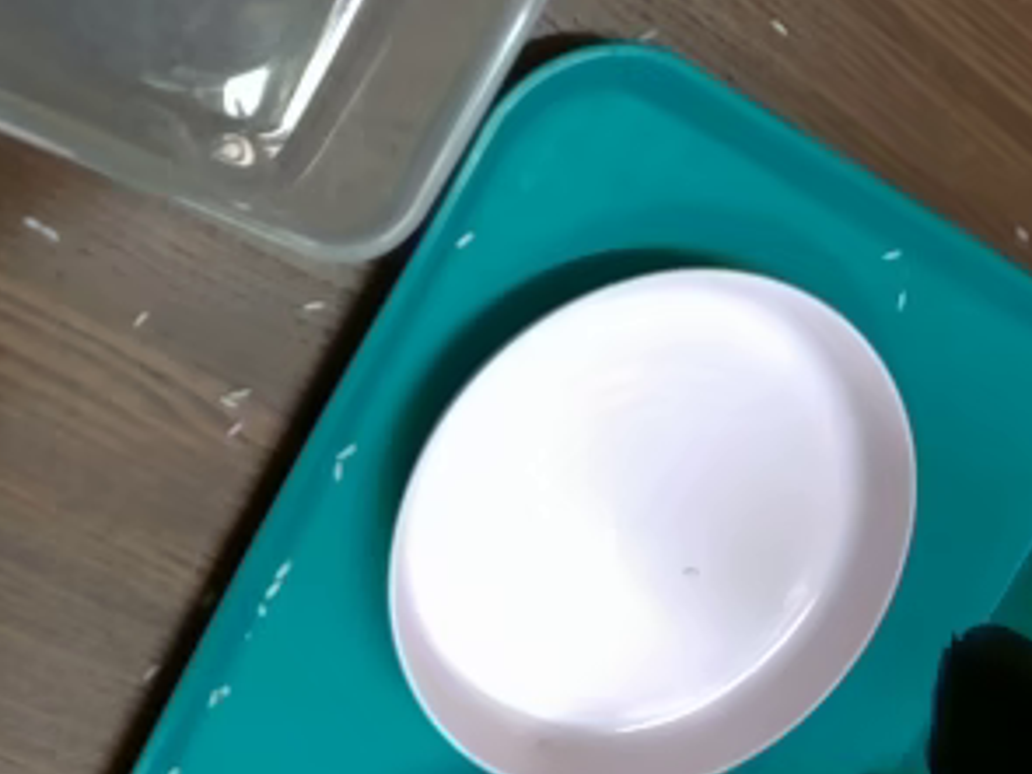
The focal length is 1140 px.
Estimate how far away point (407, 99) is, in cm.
33.2
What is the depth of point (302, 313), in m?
0.343
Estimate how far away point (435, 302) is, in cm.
34.9
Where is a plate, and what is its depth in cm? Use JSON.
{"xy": [652, 530], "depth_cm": 38.6}
